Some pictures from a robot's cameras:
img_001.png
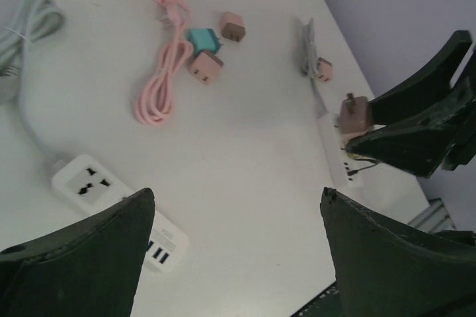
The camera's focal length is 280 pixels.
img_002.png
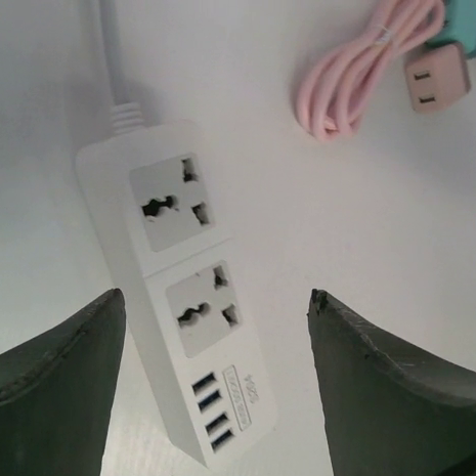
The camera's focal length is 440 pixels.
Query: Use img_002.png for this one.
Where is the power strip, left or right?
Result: Left.
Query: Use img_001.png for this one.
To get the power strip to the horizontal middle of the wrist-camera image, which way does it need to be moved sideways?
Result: Left.
